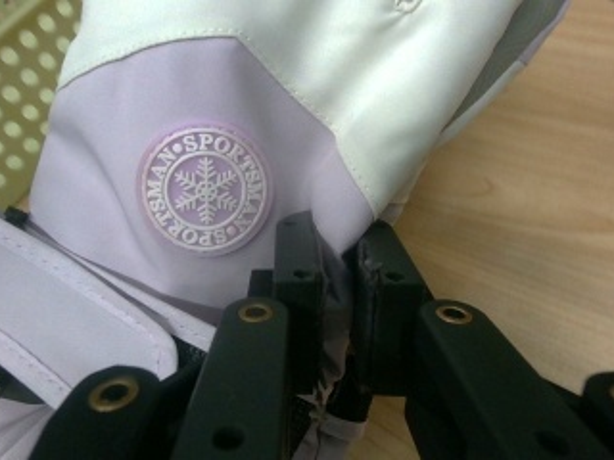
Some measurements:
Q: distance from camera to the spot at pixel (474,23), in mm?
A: 84 mm.
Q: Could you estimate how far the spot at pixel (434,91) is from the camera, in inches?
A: Estimated at 3.5 in.
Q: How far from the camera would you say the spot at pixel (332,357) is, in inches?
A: Roughly 3.8 in from the viewpoint.
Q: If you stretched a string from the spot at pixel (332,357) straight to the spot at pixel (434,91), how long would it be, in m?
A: Approximately 0.063 m.
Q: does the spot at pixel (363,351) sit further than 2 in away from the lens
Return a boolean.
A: True
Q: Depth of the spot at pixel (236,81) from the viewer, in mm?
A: Around 88 mm.
